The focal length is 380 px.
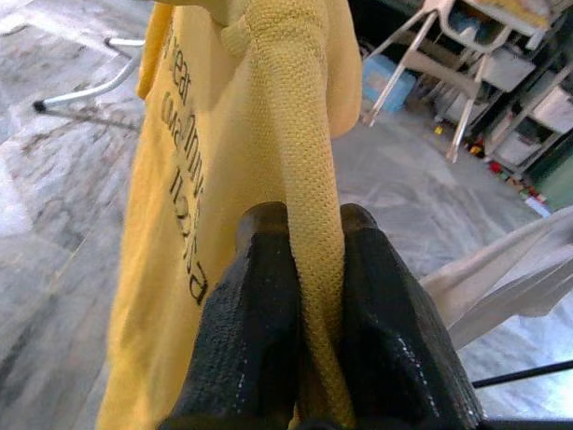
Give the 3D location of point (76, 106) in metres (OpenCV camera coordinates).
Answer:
(-0.633, -0.326, 1.142)

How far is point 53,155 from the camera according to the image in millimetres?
1000

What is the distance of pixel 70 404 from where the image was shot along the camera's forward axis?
68.1 cm

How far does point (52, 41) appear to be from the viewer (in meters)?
1.29

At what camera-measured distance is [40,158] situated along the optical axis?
979 millimetres

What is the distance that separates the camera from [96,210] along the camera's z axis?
0.95 m

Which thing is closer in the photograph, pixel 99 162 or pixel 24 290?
pixel 24 290

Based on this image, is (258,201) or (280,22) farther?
(258,201)

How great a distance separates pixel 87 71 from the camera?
4.140 ft

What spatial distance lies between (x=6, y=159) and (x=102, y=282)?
0.41m

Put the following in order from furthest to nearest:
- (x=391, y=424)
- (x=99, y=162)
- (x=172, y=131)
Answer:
1. (x=99, y=162)
2. (x=172, y=131)
3. (x=391, y=424)

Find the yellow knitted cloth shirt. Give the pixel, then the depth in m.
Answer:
(298, 169), 0.070 m

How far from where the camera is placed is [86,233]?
89.8 cm

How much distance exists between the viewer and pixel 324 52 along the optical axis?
8.1 centimetres

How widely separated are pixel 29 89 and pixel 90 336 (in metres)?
0.79

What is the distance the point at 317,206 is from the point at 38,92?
1.33 meters

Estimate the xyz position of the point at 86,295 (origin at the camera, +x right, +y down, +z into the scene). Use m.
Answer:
(-0.426, 0.170, 0.814)

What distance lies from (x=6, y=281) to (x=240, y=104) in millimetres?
890
